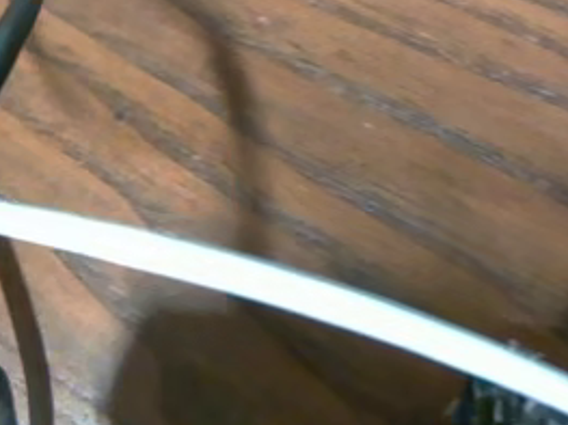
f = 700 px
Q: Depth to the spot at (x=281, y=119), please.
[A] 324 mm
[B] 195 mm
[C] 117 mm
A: C
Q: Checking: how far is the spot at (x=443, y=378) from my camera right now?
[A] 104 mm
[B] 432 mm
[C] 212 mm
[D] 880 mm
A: A
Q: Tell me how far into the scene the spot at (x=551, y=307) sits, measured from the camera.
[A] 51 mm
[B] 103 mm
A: B
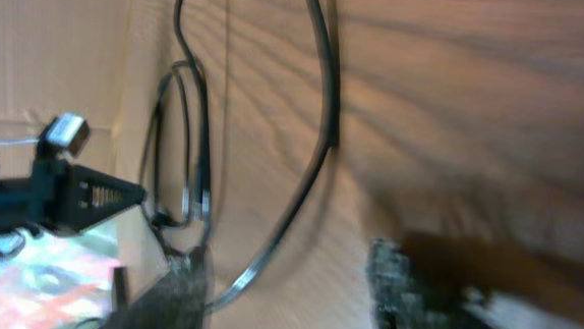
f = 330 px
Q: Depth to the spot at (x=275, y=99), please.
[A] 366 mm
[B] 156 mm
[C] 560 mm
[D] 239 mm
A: B
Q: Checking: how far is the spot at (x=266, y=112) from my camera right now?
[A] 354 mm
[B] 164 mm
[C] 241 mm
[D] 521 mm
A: B
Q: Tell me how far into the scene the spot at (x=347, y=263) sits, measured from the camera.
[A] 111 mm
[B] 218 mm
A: A
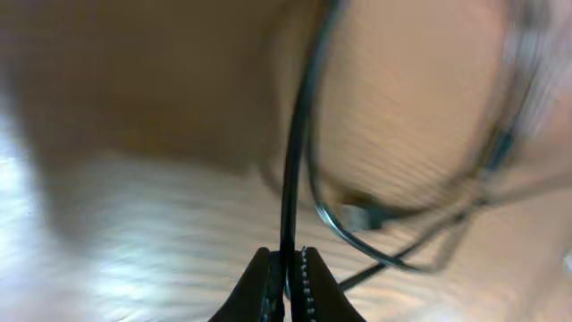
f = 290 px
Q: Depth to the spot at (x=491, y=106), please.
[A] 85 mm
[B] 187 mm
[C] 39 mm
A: B
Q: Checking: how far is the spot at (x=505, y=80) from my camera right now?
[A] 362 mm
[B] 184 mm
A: B
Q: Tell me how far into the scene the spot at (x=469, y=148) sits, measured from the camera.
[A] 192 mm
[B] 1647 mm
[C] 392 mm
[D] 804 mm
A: A
